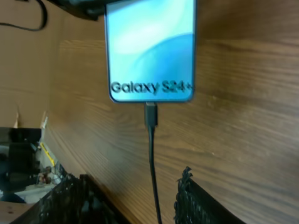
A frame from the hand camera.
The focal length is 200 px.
In tool terms, how much left/right and up/down until the tool tip points at the phone at pixel x=150, y=44? A rough figure will do. Tell me briefly. -> 1 cm right and 5 cm up.
How far past the fingertips, in the pointing direction, is the phone at pixel x=150, y=44? A rough figure will do. Tell me briefly. -> Approx. 11 cm.
